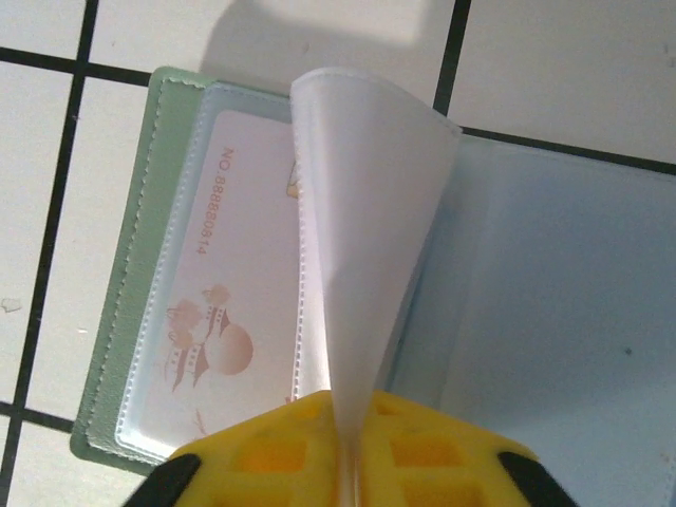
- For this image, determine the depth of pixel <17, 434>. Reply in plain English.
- It's roughly 0.120 m from the lens.
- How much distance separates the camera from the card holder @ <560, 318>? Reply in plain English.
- I'd say 0.098 m.
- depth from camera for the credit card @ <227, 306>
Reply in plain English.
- Roughly 0.107 m from the viewpoint.
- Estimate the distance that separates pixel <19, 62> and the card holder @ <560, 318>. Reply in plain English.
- Just about 0.161 m.
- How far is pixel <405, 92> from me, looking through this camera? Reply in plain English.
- It's about 0.105 m away.
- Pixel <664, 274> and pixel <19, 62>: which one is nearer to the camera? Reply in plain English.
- The nearer one is pixel <664, 274>.
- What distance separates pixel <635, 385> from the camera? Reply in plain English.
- It's roughly 0.097 m from the lens.
